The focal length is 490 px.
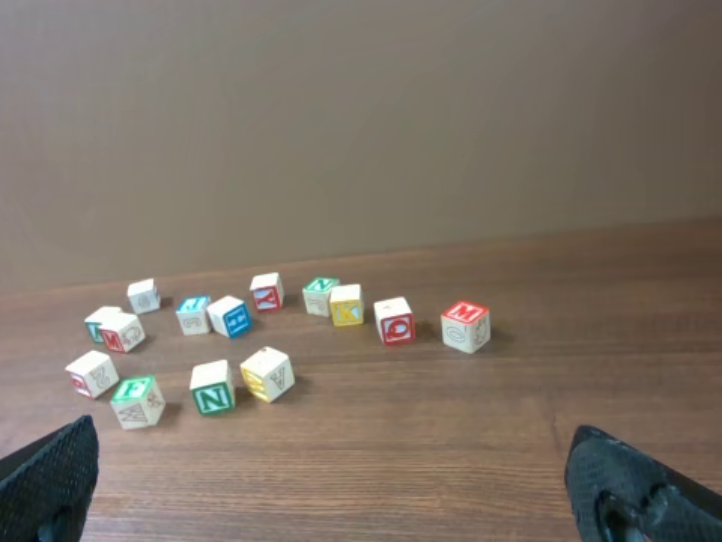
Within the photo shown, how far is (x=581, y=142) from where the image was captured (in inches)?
21.65

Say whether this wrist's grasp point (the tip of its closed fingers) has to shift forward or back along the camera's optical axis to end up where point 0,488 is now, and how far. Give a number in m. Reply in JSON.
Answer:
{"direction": "back", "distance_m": 0.029}

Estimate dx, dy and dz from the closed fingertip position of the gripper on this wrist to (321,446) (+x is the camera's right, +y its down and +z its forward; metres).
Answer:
(-0.023, 0.089, 0.249)

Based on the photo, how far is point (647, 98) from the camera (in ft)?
1.722

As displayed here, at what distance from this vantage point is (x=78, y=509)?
86mm

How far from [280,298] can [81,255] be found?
0.344 m

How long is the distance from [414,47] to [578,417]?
39.2cm

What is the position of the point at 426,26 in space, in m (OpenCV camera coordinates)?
(0.067, -0.254, 0.508)

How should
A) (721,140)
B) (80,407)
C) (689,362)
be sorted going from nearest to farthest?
(689,362) < (80,407) < (721,140)

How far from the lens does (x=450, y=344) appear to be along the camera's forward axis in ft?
1.400

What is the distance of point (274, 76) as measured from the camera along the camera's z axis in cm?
54.1

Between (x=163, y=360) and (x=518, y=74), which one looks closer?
(x=163, y=360)

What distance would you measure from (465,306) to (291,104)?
0.307 m

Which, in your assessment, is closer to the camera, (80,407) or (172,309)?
(80,407)

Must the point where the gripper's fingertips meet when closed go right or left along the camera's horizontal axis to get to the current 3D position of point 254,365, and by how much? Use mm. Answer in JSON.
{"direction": "left", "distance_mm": 81}

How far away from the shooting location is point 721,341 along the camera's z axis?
0.383 m

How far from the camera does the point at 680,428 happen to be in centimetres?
31.6

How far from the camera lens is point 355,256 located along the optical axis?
628 mm

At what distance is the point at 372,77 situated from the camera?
0.534 m

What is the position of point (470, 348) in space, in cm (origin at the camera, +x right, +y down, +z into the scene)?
(9.0, 6.5, 41.3)

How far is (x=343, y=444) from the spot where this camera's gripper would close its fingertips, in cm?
26.3

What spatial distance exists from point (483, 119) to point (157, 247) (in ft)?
1.480

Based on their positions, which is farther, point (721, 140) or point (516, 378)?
point (721, 140)

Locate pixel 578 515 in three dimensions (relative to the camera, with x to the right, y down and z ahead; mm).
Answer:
(41, 46, 94)

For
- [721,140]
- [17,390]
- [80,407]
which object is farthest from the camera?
[721,140]

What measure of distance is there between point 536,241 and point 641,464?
534mm

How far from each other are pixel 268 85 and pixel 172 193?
7.53 inches
